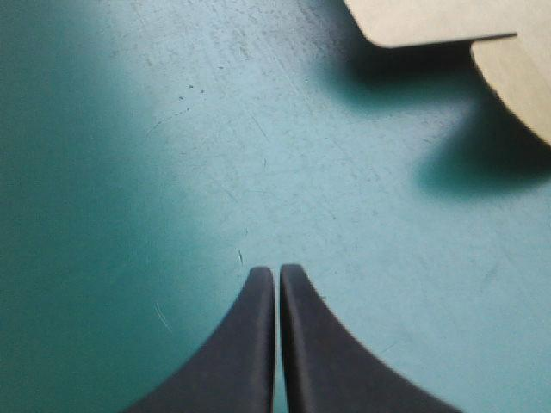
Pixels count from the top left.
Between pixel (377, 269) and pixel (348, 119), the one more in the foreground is pixel (377, 269).
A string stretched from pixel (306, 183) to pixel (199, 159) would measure 7.6cm.
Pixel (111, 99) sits 32.7cm from the camera.
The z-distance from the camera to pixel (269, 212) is 26.9cm.
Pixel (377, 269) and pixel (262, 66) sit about 18.5cm from each other.
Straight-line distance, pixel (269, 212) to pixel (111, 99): 15.8cm.
